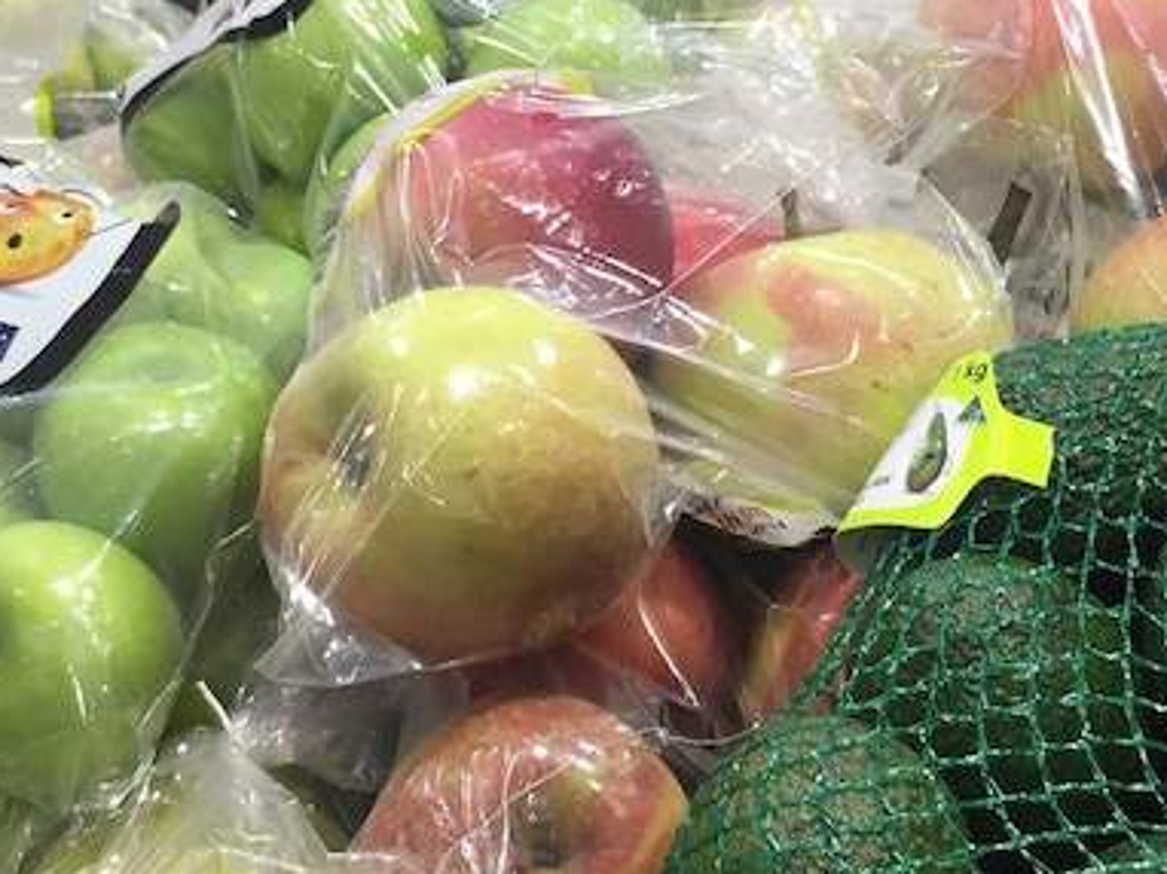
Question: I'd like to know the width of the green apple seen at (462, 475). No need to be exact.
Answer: 77 mm

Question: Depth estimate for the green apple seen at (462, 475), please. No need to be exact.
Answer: 442 mm

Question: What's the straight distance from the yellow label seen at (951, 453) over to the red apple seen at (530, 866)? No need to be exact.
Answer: 110 mm

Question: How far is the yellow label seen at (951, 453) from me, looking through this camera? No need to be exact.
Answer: 429 mm

